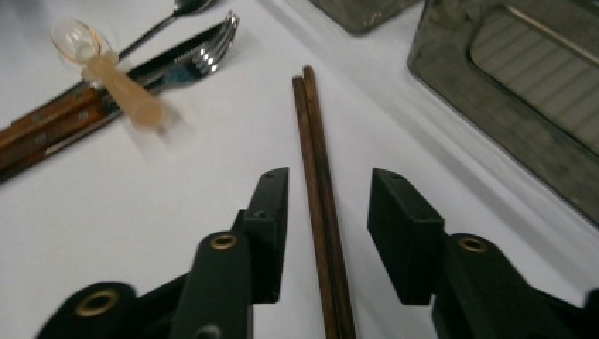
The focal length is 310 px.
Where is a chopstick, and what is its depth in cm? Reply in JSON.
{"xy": [335, 300], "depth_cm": 13.5}
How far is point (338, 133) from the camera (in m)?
0.17
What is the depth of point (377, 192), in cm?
9.3
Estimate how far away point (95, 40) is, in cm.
22.3
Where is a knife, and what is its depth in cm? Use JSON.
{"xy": [82, 109], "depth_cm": 18.9}
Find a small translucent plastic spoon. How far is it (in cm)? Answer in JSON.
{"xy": [75, 38], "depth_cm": 22.2}
